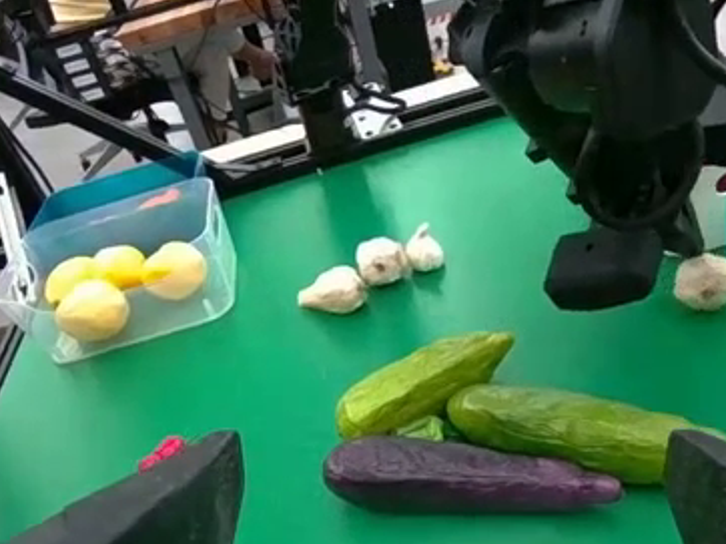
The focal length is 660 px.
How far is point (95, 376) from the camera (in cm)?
59.9
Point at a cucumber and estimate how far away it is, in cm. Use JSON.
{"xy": [540, 422], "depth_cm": 38.6}
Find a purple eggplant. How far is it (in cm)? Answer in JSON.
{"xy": [392, 474], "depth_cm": 37.7}
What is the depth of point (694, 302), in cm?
46.8
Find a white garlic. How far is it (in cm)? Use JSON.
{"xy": [335, 294], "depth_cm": 57.0}
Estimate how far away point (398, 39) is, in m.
2.495
